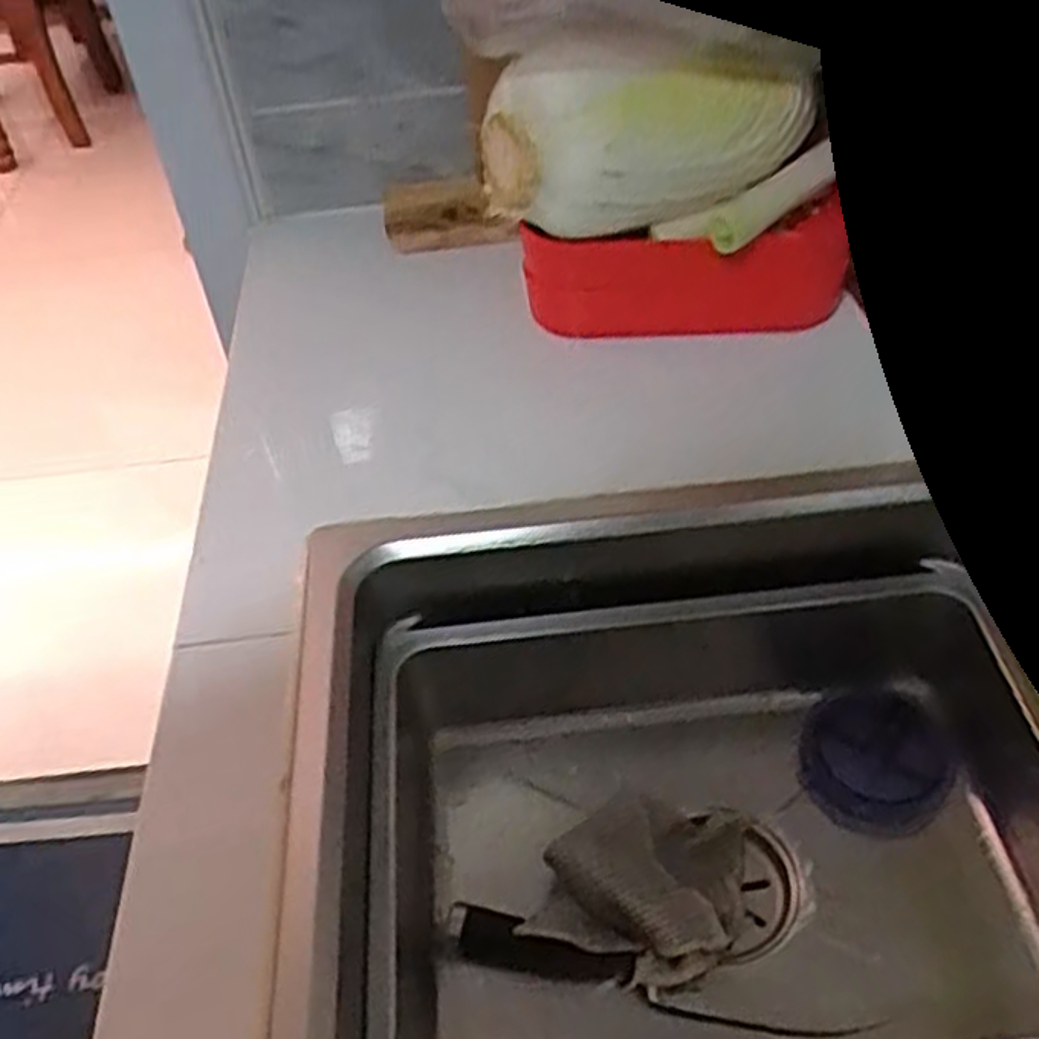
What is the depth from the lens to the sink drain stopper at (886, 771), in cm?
60.8
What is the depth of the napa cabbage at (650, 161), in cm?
70.2
